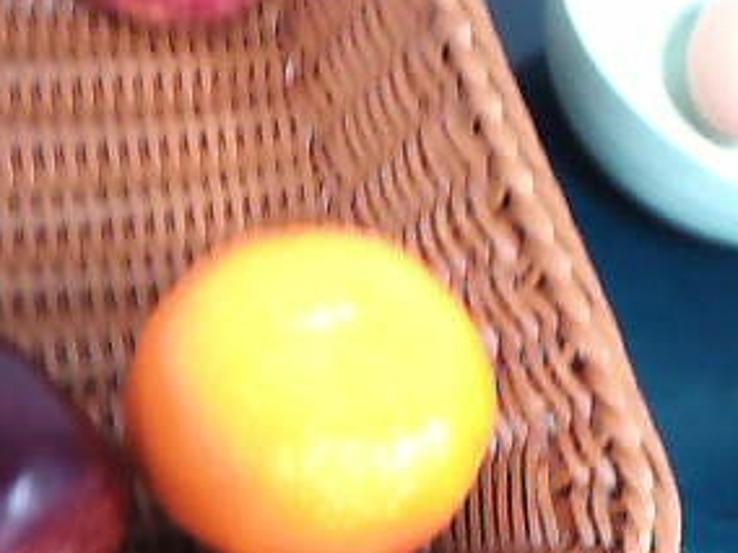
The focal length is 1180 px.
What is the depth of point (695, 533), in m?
0.307
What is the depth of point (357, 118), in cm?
31.2
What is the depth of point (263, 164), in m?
0.320
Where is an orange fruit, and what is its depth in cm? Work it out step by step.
Position in the image: (313, 385)
Endpoints: (184, 277), (438, 531)
Size in pixels = √((438 - 184)² + (531 - 277)²) = 359 px
Physical size ≈ 7.3 cm
Depth = focal length · physical size / size in pixels = 1180 · 7.3 / 359 = 24.0 cm
